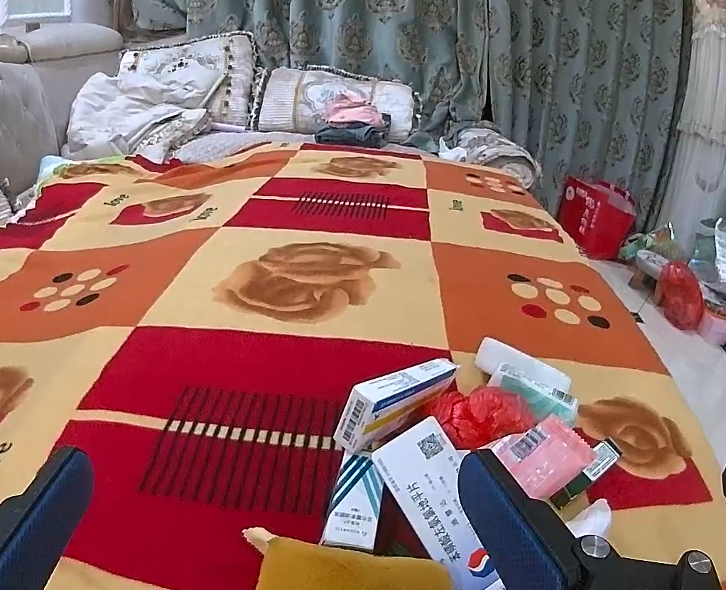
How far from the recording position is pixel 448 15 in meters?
1.73

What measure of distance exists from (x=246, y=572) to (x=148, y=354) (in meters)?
0.23

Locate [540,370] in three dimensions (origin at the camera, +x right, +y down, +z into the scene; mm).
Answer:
(148, 58, 336)

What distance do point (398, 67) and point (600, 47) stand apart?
1177 mm

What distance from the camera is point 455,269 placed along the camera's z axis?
1.871ft

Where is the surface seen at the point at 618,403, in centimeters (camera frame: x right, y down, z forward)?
(26.6, 10.0, 38.3)

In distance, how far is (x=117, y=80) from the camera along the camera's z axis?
149.6 cm

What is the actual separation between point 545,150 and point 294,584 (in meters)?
2.33

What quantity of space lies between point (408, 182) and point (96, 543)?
835 millimetres

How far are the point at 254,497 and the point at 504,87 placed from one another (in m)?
2.07

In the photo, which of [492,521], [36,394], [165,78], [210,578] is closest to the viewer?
[492,521]

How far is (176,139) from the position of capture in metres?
1.44

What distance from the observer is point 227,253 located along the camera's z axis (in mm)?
540

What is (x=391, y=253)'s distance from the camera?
1.931 feet

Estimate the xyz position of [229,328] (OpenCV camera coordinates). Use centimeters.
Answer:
(-12.9, 3.1, 41.0)

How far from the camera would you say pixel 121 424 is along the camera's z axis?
288 mm

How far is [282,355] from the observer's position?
1.263ft

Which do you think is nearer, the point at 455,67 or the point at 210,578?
the point at 210,578

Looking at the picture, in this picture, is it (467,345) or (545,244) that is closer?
(467,345)

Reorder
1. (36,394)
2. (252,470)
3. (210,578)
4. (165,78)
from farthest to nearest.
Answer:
1. (165,78)
2. (36,394)
3. (252,470)
4. (210,578)

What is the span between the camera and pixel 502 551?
0.275 feet

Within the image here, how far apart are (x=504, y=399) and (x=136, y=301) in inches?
15.15

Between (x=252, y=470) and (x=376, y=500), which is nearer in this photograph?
(x=376, y=500)
